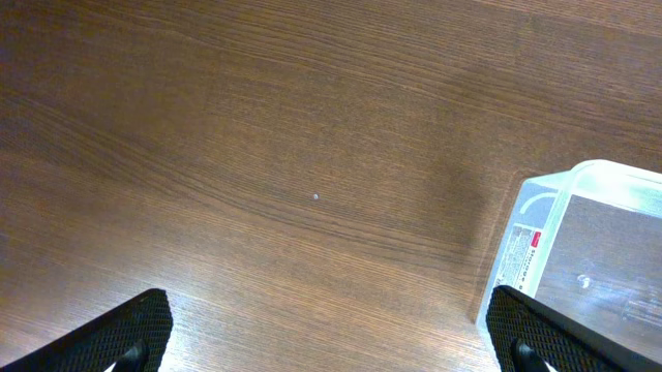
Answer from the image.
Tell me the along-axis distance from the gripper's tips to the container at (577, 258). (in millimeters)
Around 191 mm

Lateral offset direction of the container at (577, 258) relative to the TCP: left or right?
Right

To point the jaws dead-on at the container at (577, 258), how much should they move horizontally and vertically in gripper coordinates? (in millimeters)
241 mm right, 135 mm down

